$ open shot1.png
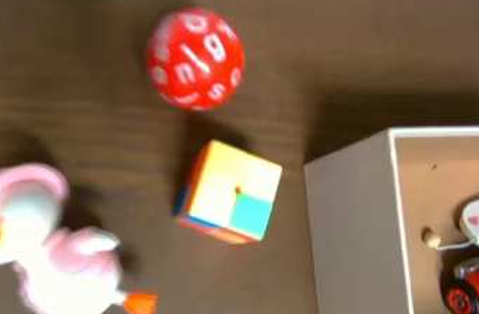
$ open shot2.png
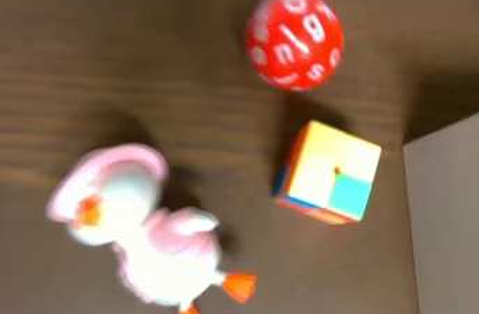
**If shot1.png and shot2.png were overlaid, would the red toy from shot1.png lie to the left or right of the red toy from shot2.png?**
left

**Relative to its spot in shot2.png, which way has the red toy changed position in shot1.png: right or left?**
left

